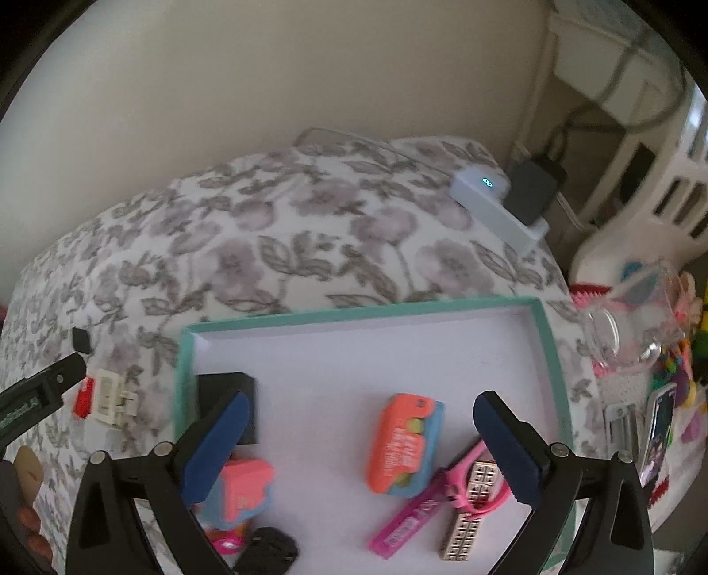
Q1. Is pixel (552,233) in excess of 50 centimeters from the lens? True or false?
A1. false

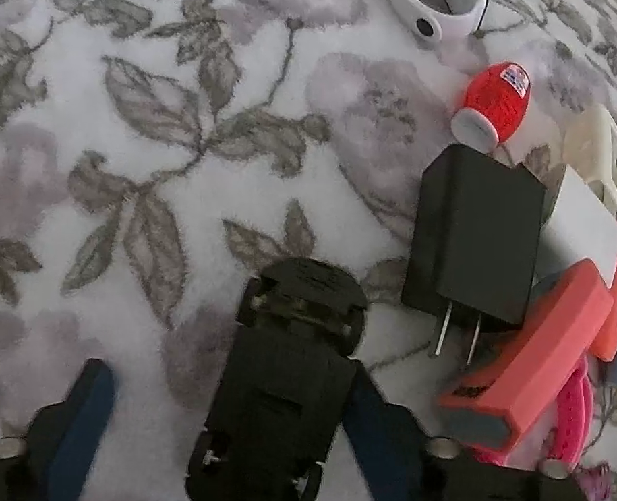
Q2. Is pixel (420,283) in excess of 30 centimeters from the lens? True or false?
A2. false

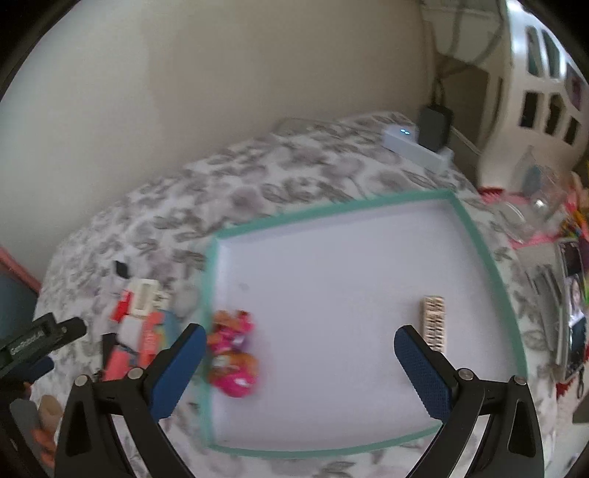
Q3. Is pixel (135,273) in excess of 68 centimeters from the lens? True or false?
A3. false

